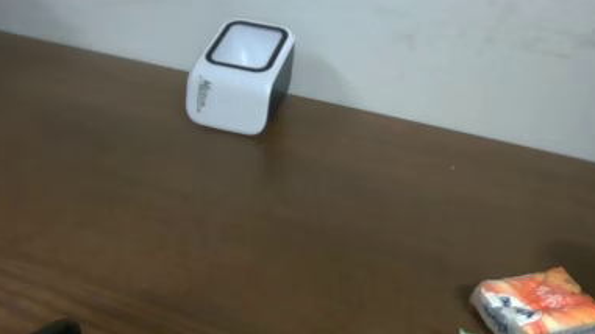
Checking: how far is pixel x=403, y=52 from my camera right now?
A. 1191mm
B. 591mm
B. 591mm

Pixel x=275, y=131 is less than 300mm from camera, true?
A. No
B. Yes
A. No

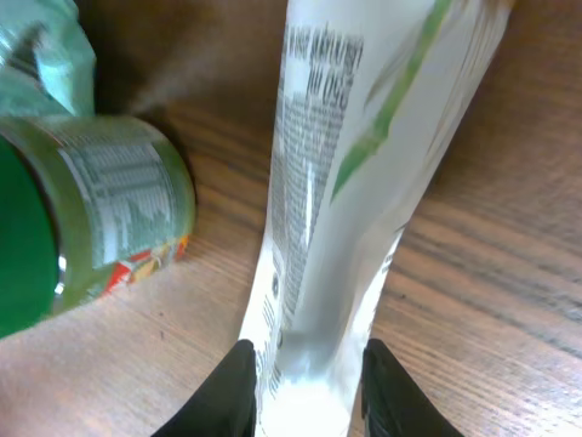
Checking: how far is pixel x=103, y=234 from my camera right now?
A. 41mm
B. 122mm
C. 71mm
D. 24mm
B. 122mm

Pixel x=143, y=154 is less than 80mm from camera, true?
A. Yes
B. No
B. No

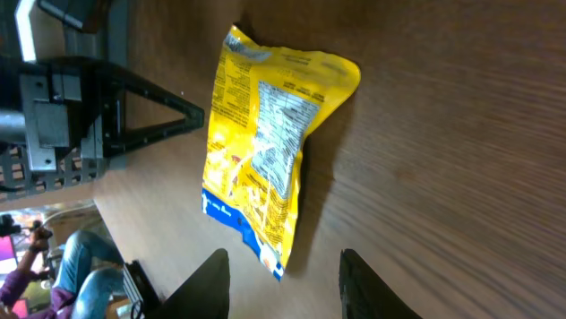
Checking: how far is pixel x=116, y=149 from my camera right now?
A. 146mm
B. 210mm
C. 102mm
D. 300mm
B. 210mm

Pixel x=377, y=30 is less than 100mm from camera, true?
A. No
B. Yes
A. No

